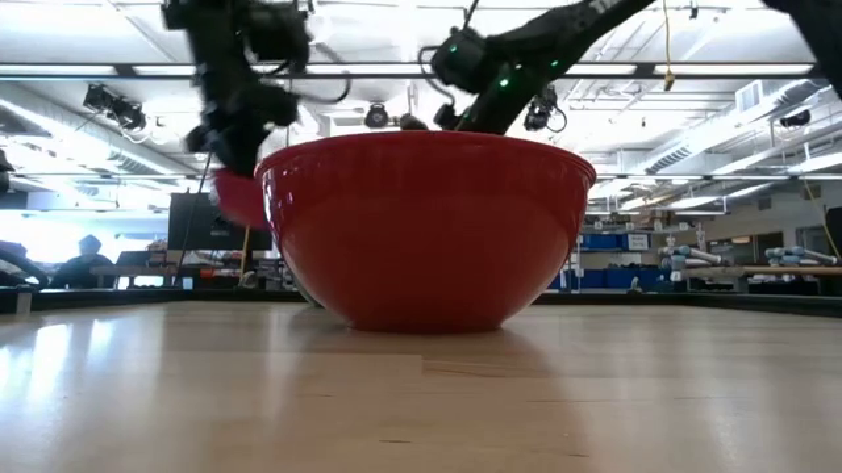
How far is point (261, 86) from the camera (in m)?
0.43
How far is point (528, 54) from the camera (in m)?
0.50
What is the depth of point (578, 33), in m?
0.48
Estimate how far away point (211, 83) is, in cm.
46.9
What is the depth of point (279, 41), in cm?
50.2
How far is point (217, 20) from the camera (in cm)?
47.1
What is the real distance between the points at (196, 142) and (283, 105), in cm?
15.5
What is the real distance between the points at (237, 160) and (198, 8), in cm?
16.7
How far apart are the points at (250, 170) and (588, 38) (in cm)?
42.2
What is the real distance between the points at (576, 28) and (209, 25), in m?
0.40
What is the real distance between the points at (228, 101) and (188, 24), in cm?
12.0
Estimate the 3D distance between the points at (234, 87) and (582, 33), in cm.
39.3
